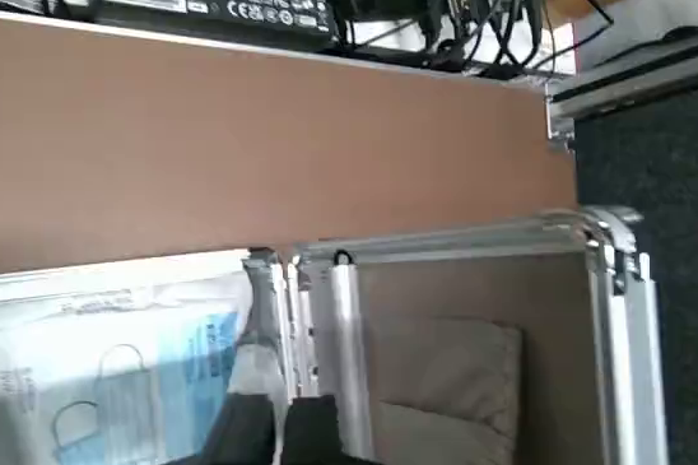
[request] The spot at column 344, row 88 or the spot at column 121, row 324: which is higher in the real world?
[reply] The spot at column 121, row 324
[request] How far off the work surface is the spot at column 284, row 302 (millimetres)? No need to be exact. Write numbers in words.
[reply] One hundred eighteen millimetres
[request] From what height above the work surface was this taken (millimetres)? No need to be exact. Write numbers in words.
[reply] Three hundred fifty-seven millimetres
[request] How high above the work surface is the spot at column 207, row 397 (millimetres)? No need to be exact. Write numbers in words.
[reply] Ninety-nine millimetres
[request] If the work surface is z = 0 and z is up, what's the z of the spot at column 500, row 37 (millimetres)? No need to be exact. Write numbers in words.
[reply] Thirty-five millimetres
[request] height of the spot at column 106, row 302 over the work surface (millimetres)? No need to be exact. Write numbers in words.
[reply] Ninety-eight millimetres
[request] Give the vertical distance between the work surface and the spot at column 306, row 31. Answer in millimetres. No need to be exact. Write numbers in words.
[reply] Twenty-five millimetres
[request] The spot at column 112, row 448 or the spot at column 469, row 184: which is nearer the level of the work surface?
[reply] The spot at column 469, row 184
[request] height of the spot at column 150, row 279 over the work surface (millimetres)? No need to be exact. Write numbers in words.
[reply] One hundred two millimetres
